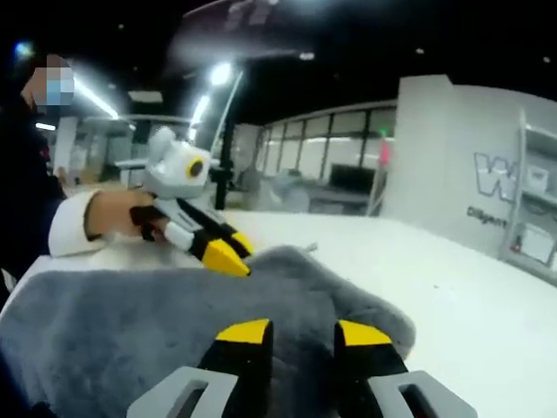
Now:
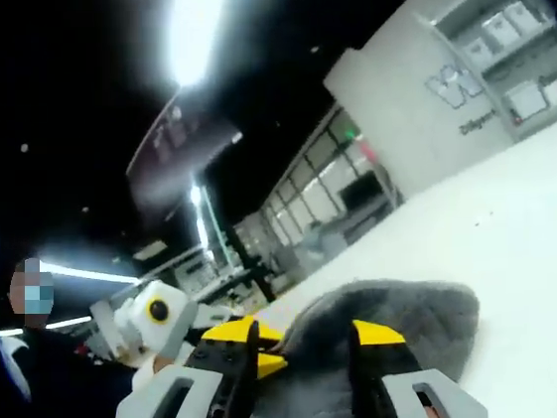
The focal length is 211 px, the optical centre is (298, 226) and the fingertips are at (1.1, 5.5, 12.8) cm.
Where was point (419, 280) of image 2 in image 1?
[373, 293]
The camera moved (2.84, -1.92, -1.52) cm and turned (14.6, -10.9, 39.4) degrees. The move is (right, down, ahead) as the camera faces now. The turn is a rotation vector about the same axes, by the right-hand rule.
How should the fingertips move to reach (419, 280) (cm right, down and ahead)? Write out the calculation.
In image 1: (373, 293)
Lens distortion: too large to triangulate
Depth by eye ≈ 23.3 cm
Right of the camera ≈ 15.6 cm
Down from the camera ≈ 7.0 cm
From the fingertips = (right, down, depth) − fingertips = (15.6, 7.0, 23.3) − (1.1, 5.5, 12.8) = (14.5, 1.5, 10.5) cm
Is that point where the fingertips would close? no
